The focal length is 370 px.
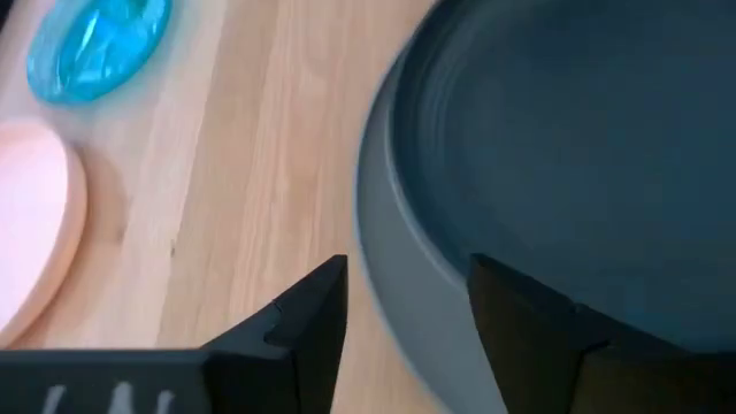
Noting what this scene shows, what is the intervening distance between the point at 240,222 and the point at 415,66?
128 mm

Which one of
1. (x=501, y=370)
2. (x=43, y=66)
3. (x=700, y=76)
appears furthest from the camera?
(x=43, y=66)

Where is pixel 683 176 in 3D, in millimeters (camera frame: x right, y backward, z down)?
(121, -142, -13)

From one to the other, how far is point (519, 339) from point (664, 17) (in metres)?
0.17

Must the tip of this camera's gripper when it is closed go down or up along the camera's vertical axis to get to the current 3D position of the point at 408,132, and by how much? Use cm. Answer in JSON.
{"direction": "up", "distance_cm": 5.6}

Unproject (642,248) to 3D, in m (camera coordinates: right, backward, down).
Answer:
(0.103, -0.140, 0.014)

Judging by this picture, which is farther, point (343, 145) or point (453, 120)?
point (343, 145)

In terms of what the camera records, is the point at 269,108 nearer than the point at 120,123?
Yes

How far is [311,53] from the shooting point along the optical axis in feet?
0.77

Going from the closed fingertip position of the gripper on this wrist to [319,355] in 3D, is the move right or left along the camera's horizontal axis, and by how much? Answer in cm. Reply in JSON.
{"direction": "left", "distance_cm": 2.0}

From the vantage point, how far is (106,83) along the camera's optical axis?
0.949 ft

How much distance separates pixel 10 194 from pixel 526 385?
1.267 feet

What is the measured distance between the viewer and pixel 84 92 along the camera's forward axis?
294 millimetres

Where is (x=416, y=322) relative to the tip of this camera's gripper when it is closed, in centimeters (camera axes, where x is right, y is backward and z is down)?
(0.9, -4.6, 2.7)

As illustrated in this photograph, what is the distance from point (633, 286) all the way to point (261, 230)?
0.17 metres

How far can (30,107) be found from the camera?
32.1 cm

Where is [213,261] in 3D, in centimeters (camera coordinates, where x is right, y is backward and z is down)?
(-9.0, -21.3, 2.9)

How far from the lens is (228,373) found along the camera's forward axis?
37mm

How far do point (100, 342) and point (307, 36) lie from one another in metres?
0.23

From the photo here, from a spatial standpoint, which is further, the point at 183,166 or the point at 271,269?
the point at 183,166

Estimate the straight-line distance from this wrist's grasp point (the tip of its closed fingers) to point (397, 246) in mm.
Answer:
57

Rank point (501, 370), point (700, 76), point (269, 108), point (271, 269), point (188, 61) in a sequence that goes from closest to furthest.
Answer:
point (501, 370) → point (700, 76) → point (271, 269) → point (269, 108) → point (188, 61)

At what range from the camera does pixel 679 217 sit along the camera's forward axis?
0.14 m

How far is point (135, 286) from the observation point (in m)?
0.23

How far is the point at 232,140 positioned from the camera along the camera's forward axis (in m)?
0.23

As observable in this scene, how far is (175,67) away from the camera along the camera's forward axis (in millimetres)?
275

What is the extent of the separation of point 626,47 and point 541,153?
0.06 m
